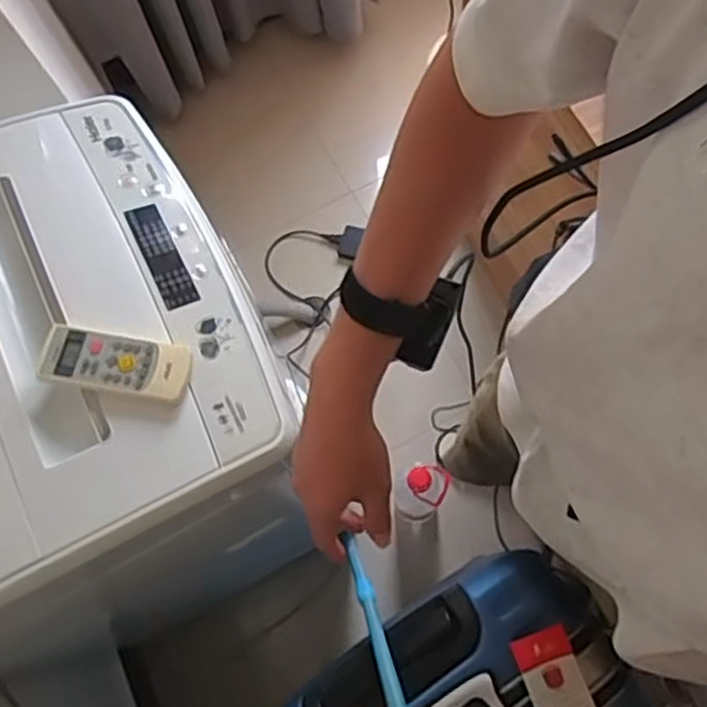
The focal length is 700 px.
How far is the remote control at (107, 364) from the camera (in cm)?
65.2
